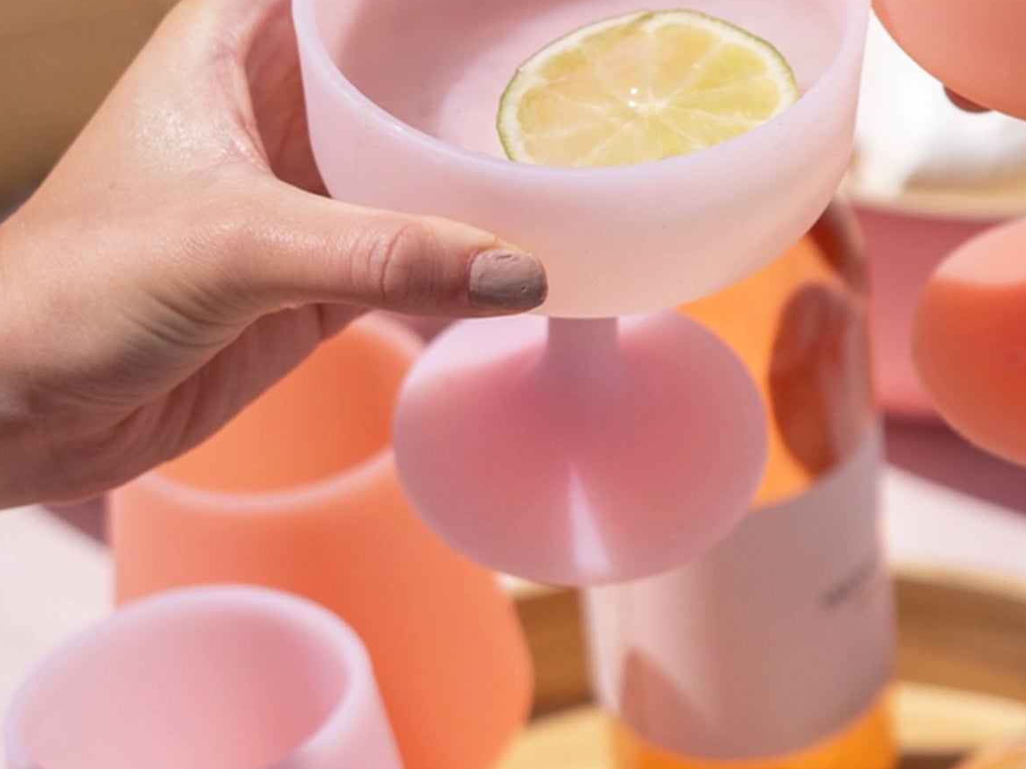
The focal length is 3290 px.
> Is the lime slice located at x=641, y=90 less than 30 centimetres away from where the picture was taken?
No.
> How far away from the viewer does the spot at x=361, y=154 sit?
Somewhere near 60.4 centimetres.
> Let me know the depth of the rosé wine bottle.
Roughly 78.9 centimetres from the viewpoint.
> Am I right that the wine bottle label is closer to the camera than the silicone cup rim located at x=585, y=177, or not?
No.
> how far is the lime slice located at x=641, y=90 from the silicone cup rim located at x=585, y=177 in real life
About 5.4 centimetres apart.
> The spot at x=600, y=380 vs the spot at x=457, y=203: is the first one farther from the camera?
Yes.
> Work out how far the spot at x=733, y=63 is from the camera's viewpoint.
63.6 centimetres.
